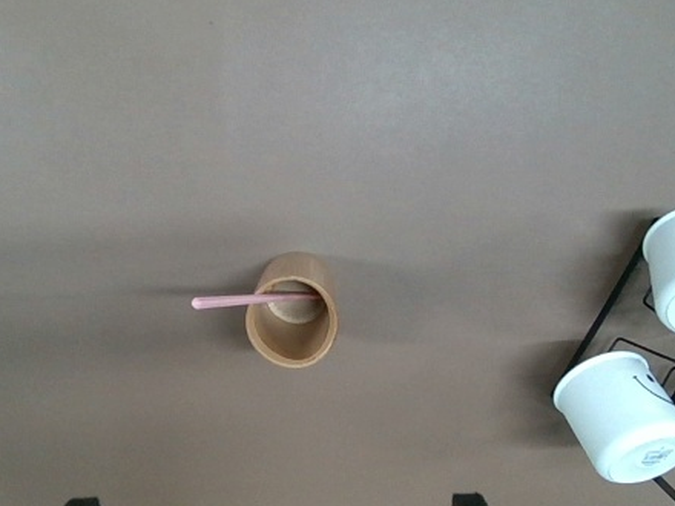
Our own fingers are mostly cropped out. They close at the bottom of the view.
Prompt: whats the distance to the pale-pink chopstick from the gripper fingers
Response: ~35.7 centimetres.

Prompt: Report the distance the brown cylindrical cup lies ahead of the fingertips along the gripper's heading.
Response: ~41.2 centimetres.

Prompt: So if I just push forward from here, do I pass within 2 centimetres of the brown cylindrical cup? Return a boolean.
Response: False

